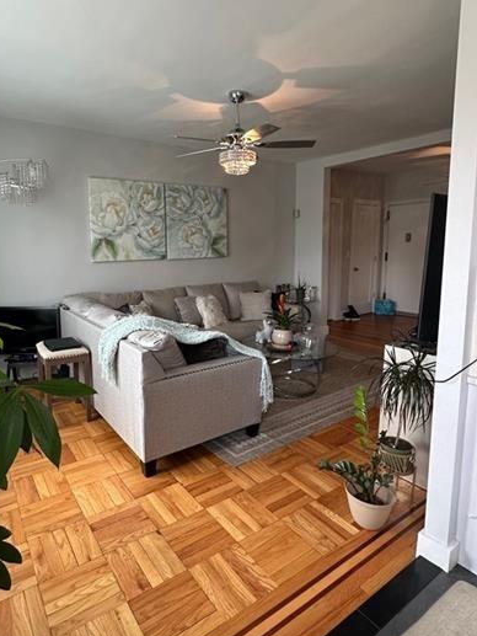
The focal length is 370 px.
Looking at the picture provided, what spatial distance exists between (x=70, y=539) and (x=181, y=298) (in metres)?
2.94

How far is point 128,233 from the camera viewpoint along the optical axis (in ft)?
13.4

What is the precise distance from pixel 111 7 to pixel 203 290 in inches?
122

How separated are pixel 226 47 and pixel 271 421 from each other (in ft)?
8.18

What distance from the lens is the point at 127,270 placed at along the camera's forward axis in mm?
4164

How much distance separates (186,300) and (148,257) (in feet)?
2.23

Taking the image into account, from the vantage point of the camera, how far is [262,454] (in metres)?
2.41

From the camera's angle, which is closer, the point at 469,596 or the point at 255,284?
the point at 469,596

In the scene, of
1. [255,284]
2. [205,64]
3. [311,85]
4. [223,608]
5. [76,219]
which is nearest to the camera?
[223,608]

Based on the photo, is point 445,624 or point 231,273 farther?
point 231,273

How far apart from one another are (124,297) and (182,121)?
1885 millimetres

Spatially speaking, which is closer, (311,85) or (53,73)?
(53,73)

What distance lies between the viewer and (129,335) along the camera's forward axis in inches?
86.1

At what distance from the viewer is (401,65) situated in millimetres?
2574

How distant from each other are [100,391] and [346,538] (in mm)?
1752

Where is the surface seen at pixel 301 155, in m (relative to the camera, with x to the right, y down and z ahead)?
(0.85, -2.28, 5.17)

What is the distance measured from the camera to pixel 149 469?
216cm

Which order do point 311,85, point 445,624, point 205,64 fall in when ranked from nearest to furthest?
point 445,624 < point 205,64 < point 311,85

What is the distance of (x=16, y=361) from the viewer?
3273 mm

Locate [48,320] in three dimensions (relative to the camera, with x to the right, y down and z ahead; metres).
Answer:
(-1.83, 0.01, 3.41)

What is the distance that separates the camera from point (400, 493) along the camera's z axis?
7.04ft

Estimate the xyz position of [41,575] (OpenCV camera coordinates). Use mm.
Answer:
(-810, 1038, 1517)

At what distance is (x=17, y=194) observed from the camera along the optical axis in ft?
9.94
